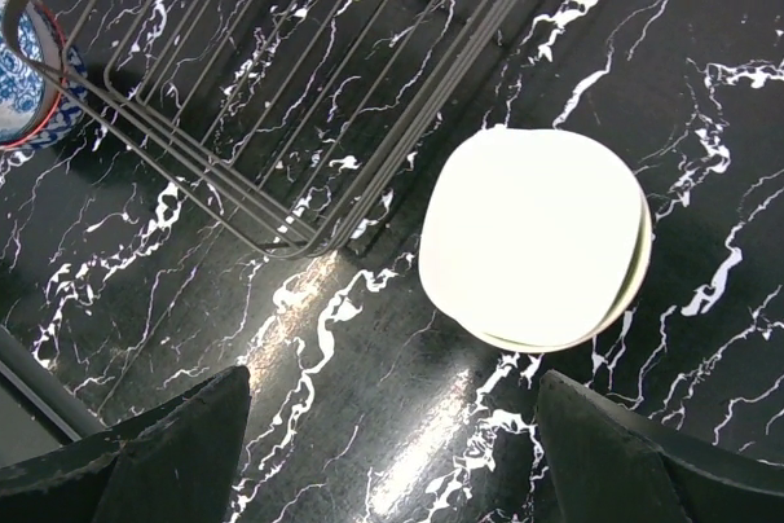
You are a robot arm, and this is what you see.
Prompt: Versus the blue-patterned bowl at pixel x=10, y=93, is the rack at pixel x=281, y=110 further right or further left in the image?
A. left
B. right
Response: B. right

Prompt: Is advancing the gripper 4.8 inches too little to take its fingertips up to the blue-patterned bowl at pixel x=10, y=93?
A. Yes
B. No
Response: A. Yes

